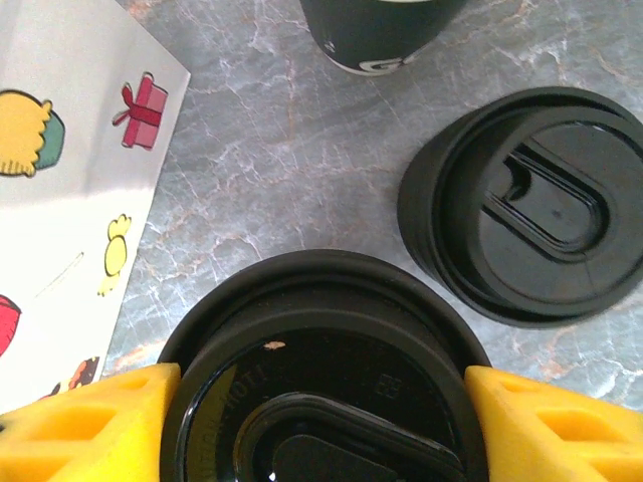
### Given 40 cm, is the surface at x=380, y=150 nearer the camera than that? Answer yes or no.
yes

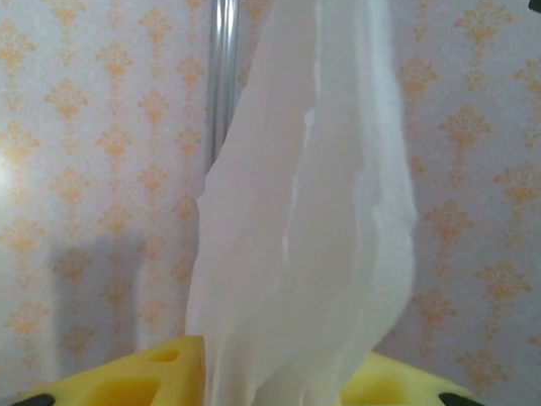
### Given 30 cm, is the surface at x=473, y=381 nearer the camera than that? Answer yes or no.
no

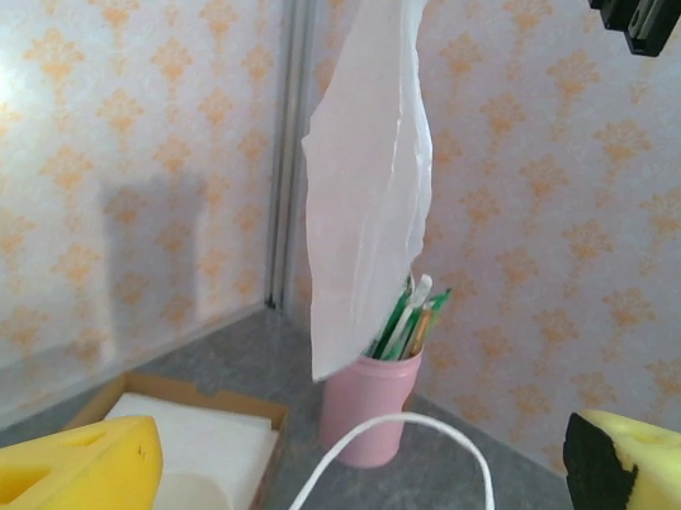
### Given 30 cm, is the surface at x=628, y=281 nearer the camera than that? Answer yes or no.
no

